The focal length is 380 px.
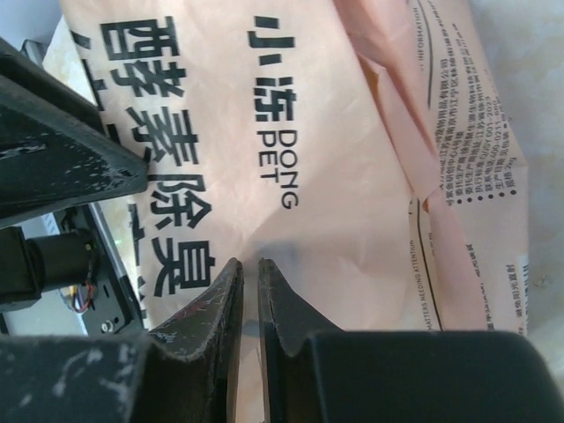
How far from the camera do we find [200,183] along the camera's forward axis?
0.459 feet

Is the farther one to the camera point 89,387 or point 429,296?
point 429,296

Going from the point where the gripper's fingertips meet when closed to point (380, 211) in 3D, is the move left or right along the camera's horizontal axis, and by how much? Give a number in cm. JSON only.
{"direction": "right", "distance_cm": 4.9}

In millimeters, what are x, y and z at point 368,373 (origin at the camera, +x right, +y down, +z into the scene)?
(7, 14, 32)

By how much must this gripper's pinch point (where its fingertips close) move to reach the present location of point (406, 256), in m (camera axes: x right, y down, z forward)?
(0.060, -0.004, 0.002)

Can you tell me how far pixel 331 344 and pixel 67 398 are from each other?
0.076 feet

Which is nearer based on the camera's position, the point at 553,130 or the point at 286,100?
the point at 286,100

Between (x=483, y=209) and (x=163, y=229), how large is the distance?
0.406 ft

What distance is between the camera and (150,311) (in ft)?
0.470

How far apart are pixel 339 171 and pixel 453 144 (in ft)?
0.137

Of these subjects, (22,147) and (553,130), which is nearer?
(22,147)

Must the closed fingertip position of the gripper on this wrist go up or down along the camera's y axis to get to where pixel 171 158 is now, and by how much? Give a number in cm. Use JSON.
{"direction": "up", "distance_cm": 4.1}

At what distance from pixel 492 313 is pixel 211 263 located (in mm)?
112

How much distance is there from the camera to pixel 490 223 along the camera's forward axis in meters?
0.153

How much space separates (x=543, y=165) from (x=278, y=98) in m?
0.143

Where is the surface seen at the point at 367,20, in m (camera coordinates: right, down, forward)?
(0.027, -0.062, 0.125)

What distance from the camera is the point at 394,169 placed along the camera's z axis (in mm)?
142

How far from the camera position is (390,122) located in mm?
134

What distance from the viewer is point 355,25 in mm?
126

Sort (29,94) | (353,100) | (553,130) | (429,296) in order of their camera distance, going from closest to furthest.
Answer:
(29,94) < (353,100) < (429,296) < (553,130)

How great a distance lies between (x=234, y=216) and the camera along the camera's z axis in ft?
0.474

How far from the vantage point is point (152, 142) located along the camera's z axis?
0.436ft

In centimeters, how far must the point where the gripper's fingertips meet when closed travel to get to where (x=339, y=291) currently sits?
3.7

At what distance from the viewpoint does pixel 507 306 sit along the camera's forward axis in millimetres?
155

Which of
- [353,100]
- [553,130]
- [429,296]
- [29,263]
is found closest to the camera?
[353,100]

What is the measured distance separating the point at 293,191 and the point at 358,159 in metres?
0.026

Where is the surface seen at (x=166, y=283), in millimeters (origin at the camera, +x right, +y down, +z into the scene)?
(-44, 28, 144)
